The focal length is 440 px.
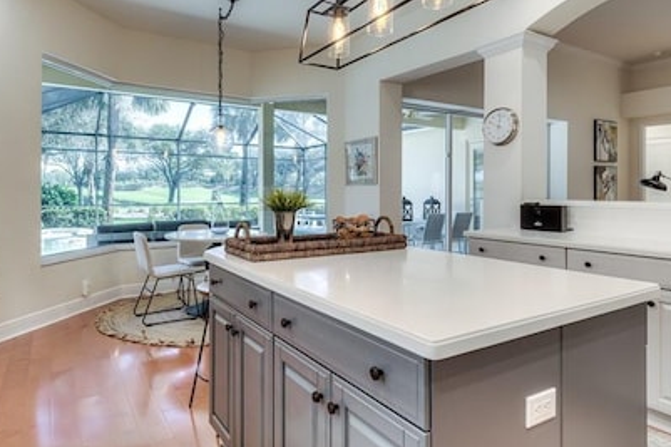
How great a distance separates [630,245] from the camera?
2722 mm

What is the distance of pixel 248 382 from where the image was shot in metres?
1.85

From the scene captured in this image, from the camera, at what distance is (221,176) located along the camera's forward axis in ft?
19.8

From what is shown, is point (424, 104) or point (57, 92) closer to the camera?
point (57, 92)

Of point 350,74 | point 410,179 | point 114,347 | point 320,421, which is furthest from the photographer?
point 410,179

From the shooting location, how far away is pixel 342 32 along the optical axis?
2.04m

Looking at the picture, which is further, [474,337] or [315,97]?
[315,97]

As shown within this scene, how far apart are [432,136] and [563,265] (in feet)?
12.7

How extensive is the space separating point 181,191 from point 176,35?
1989mm

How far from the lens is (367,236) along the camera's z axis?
7.75 feet

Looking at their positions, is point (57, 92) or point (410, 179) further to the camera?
point (410, 179)

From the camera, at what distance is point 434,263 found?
6.51 ft

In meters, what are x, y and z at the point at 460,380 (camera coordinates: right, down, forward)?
(0.29, 0.37, 1.09)

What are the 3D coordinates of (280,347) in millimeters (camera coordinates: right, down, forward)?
(-201, 435, 1596)

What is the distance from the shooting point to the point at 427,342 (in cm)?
100

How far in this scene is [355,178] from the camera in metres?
5.49

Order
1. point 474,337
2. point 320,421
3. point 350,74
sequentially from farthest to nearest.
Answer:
point 350,74, point 320,421, point 474,337

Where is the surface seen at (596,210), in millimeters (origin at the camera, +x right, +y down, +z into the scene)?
(1907, -111, 3374)

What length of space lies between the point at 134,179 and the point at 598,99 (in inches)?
245

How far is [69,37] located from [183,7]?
1149 millimetres

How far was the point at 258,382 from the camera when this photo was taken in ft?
5.77

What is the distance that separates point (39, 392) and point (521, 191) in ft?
12.3

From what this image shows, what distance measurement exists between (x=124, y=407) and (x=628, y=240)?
10.9ft
